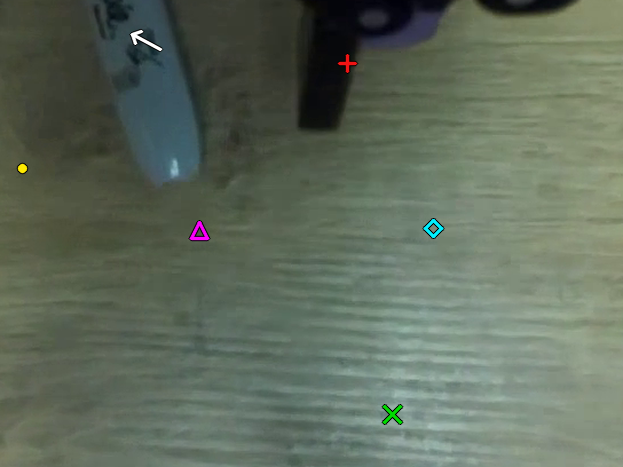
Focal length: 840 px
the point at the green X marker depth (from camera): 9.0 in.
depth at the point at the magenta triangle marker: 9.0 in.
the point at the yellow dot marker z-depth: 9.0 in.
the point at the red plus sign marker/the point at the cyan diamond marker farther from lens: The point at the cyan diamond marker.
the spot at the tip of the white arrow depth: 8.4 in.
